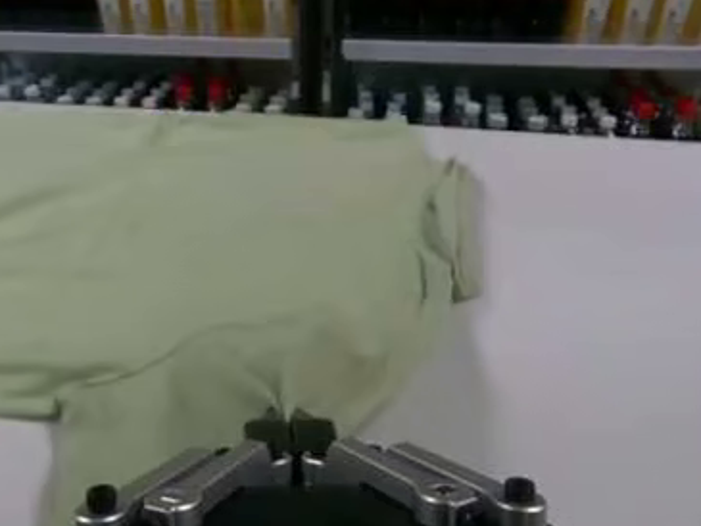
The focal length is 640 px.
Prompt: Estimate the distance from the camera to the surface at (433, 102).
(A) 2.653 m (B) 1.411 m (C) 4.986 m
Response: (B) 1.411 m

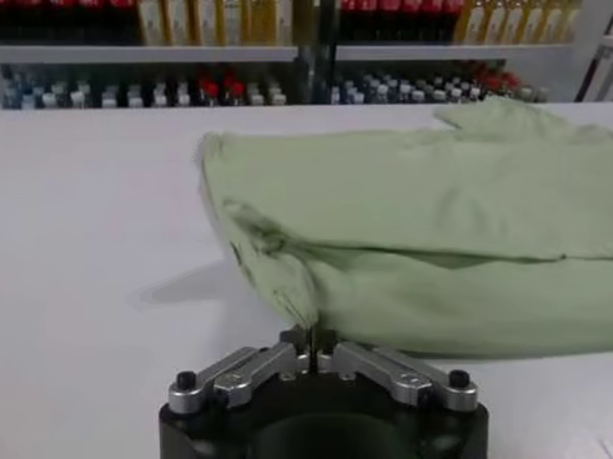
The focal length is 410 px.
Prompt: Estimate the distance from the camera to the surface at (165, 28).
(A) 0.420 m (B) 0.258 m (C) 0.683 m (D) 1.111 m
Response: (D) 1.111 m

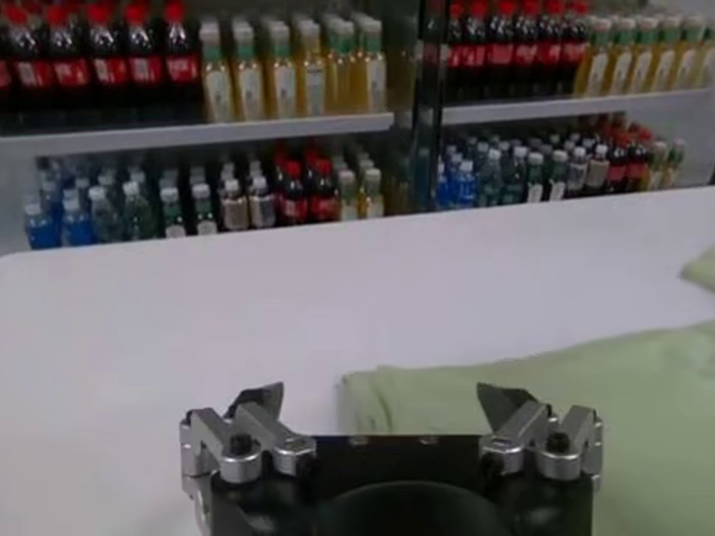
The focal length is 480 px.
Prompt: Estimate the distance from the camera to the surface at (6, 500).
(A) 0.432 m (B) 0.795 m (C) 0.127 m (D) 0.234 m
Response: (D) 0.234 m

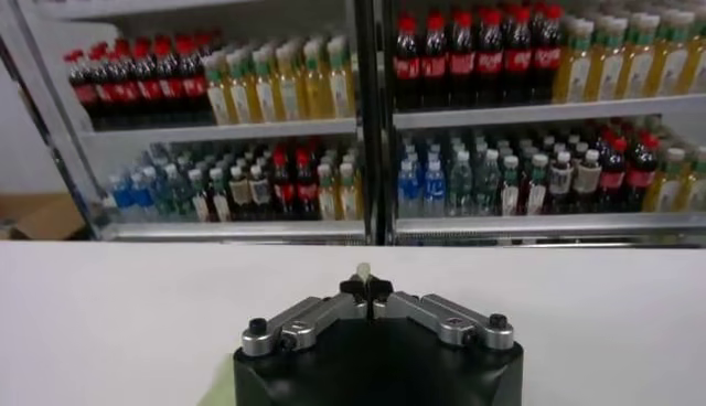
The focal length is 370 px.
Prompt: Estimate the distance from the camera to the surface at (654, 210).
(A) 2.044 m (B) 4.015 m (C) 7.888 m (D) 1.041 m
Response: (D) 1.041 m

